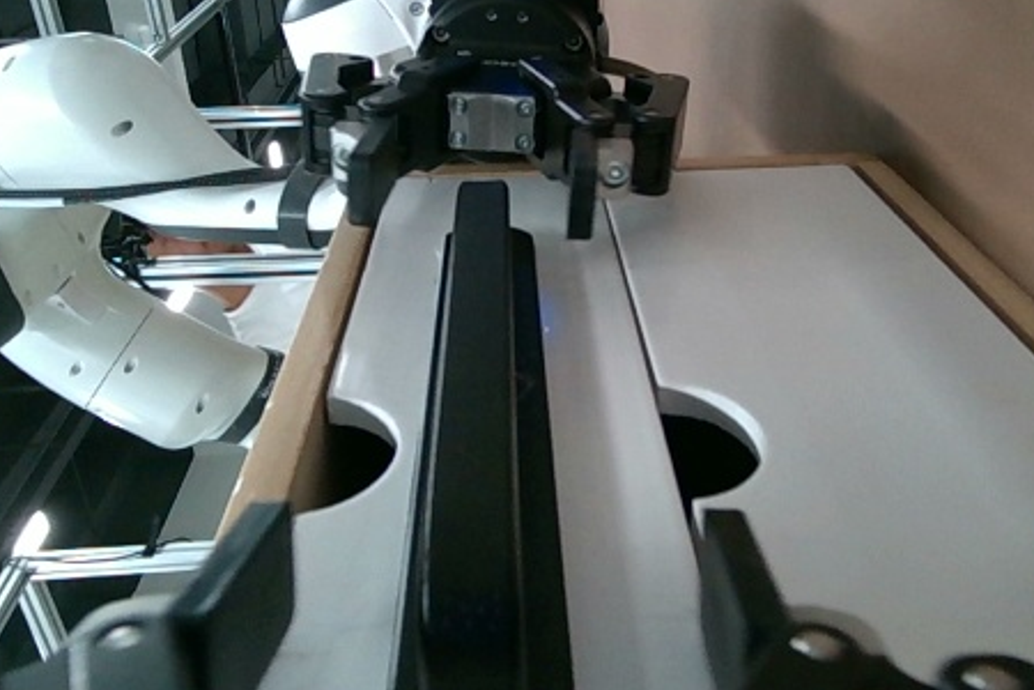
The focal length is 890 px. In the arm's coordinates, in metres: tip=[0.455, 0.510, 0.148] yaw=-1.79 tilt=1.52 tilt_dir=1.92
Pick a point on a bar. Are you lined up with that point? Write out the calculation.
Bar: at (481, 445)
Where the gripper would land if lowered vertically: (587, 535)
Gap right in the image ≈ -0.008 m
Gap up in the image ≈ 0.019 m
Image right, in the arm's axes = (cos(yaw), sin(yaw)) = (cos(-1.79), sin(-1.79)) = (-0.217, -0.976)
Image up, in the arm's axes = (-sin(yaw), cos(yaw)) = (0.976, -0.217)
Move = gap right × image right + gap up × image up = -0.008 × (-0.217, -0.976) + 0.019 × (0.976, -0.217) = (0.020, 0.004) m
New position = tip + move = (0.455, 0.510) + (0.020, 0.004) = (0.475, 0.514) m
Length of the move = √(0.020² + 0.004²) = 0.02040 m
Lined up (within 0.02 m)? 0.02040 ≥ 0.02, so no
